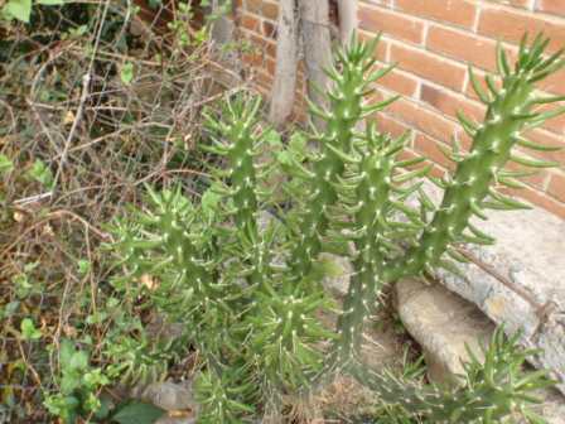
Query: Before I do anything, I need to know how wide the green cactus stem at (334,140) is. Measure in m.
Result: ~0.07 metres
Query: Estimate the camera's range to the gray rock at (442,327). Measure in m.
Result: ~1.97 metres
Query: distance from the green cactus stem at (334,140) to the red brick at (429,66) (m)?
Result: ~0.81 metres
Query: Tell me: the green cactus stem at (334,140) or the red brick at (429,66), which is nearer the camera?
Result: the green cactus stem
Query: how long the red brick at (429,66) in real life
Measure in m.
Result: ~0.20 metres
Query: Along whichever side is longest, how long is the green cactus stem at (334,140) (m)?
Result: ~0.43 metres
